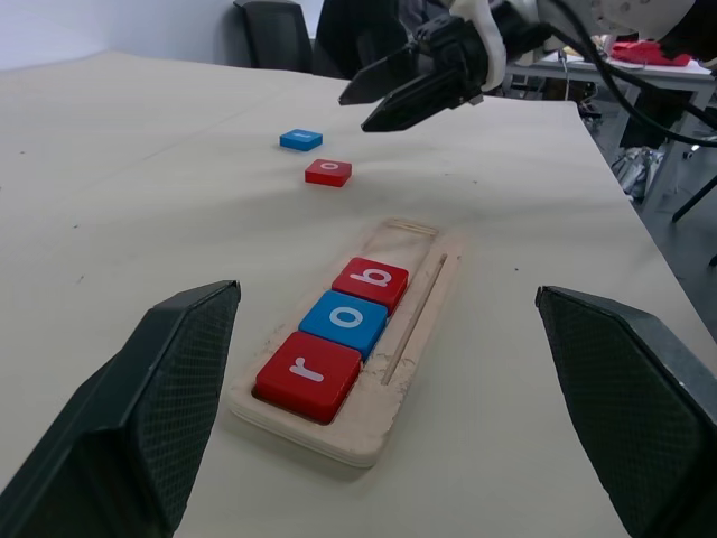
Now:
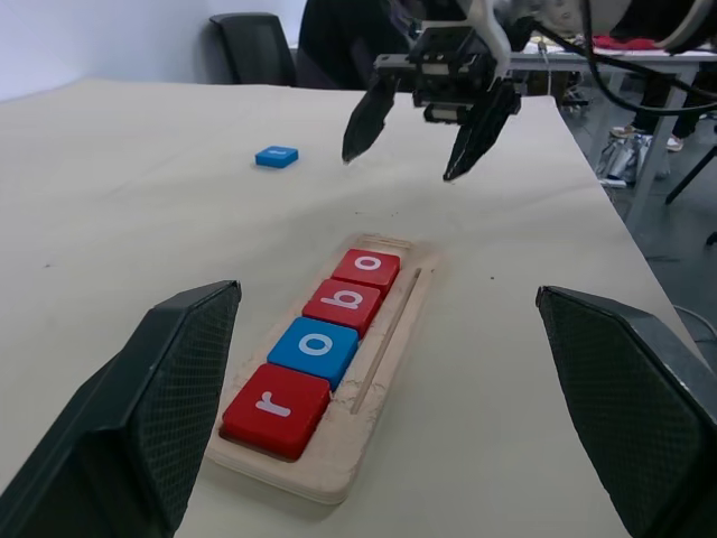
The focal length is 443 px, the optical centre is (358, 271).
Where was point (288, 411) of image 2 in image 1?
[321, 377]
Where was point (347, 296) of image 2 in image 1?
[376, 274]
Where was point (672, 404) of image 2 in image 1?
on the gripper
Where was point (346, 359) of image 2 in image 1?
[376, 333]
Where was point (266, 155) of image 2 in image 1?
[290, 137]
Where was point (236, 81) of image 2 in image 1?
[255, 65]
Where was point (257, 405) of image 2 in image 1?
[290, 369]
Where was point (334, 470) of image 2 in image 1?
[366, 435]
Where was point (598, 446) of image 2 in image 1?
on the gripper
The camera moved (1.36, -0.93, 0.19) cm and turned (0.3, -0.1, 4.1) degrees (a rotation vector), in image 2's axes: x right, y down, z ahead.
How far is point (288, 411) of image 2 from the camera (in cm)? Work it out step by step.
Match in image 1: (321, 377)
Lens distortion: small
With the camera's turn undone = (321, 377) rotated by (-0.3, 0.1, -4.1) degrees = (329, 382)
Shift in x = 329 - 288 = 41 px
Pixels from centre = 329 - 358 = -29 px
Depth = (focal length · move right - pixels from centre · move ahead) / shift = (443 · 1.36 - (-29) · 0.19) / 41 = (602.48 - (-5.51)) / 41 = 607.99 / 41 = 14.8 cm
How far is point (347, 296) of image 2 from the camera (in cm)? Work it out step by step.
Match in image 1: (376, 274)
Lens distortion: small
With the camera's turn undone = (376, 274) rotated by (-0.3, 0.1, -4.1) degrees = (377, 275)
Shift in x = 377 - 347 = 30 px
Pixels from centre = 377 - 358 = 19 px
Depth = (focal length · move right - pixels from centre · move ahead) / shift = (443 · 1.36 - 19 · 0.19) / 30 = (602.48 - 3.61) / 30 = 598.87 / 30 = 20.0 cm
